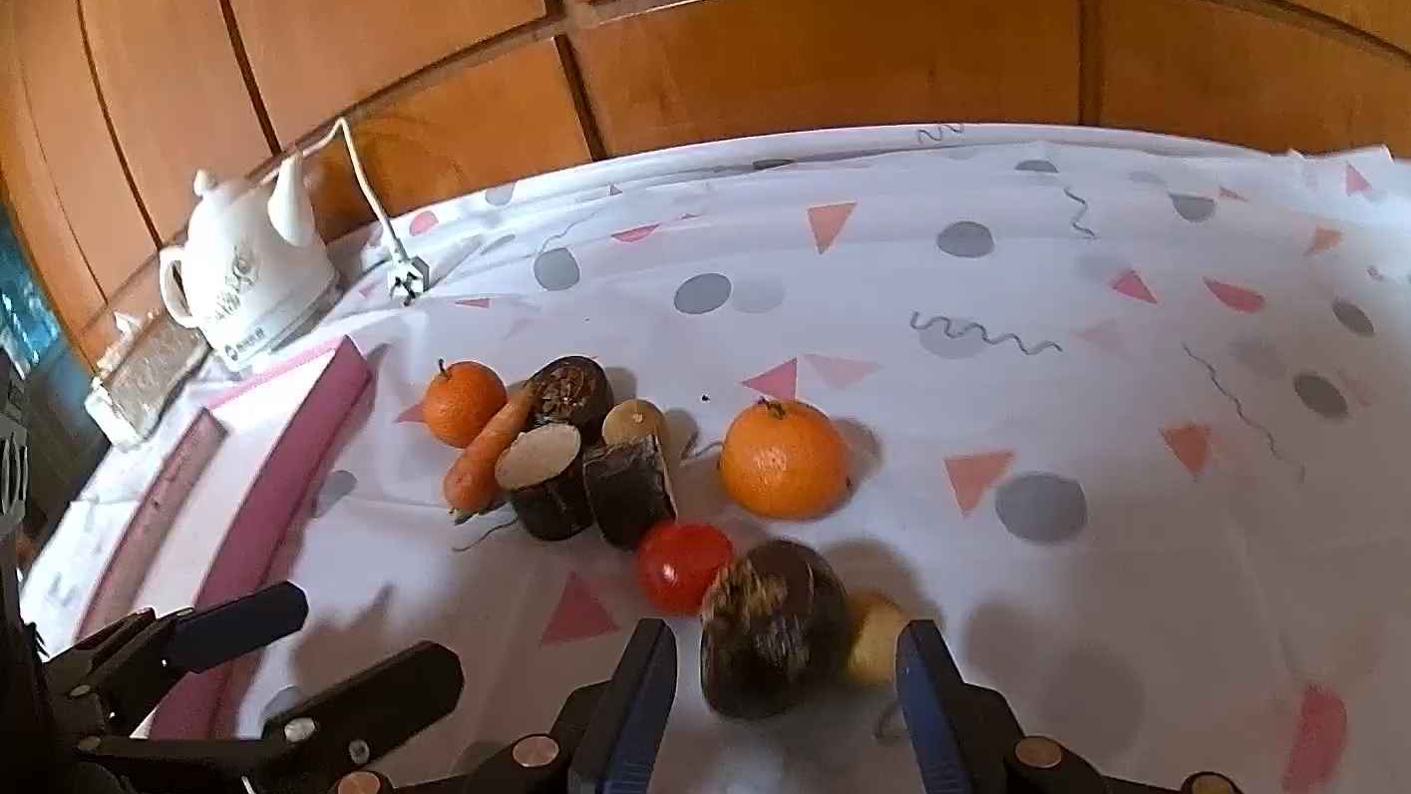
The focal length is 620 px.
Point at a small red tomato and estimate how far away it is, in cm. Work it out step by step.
Pixel: (678, 555)
Edge pixels: (651, 601), (705, 523)
Size in the image = sqrt((705 - 651)^2 + (601 - 523)^2) = 95 px
Actual size ≈ 2.7 cm
Depth = focal length * actual size / size in the image = 620 * 2.7 / 95 = 17.6 cm
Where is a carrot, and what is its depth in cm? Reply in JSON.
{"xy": [468, 487], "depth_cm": 20.9}
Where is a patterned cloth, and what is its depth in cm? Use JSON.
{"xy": [1205, 473], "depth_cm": 17.8}
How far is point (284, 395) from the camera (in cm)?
30.7
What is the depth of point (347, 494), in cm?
23.5
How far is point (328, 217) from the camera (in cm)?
47.5
